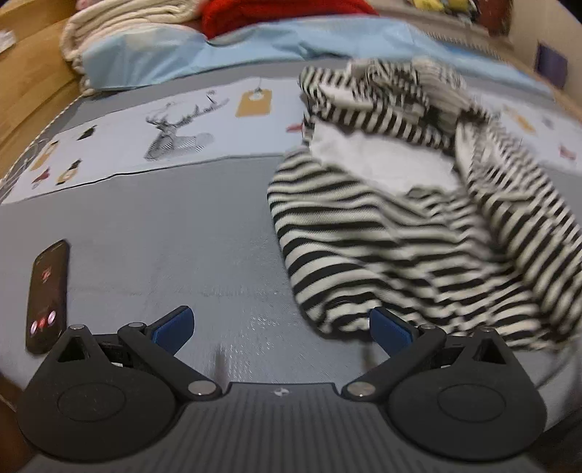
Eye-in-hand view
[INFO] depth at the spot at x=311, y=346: 20 cm.
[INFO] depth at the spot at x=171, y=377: 6 cm.
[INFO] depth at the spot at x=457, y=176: 27 cm.
